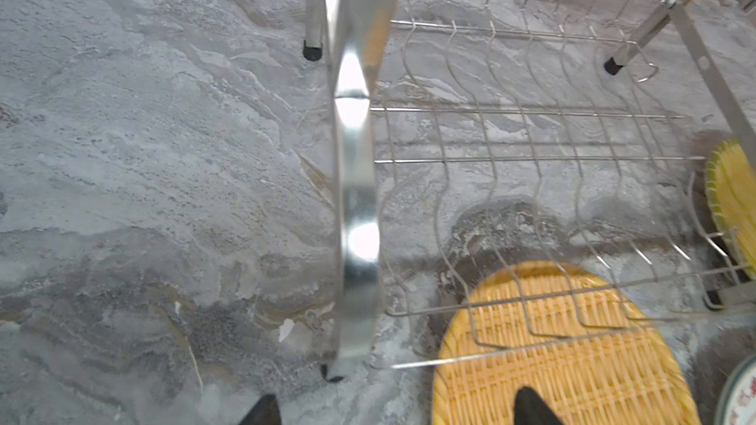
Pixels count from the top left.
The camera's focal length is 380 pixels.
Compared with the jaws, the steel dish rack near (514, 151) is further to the right in the image.
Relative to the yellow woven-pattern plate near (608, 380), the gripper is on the left.
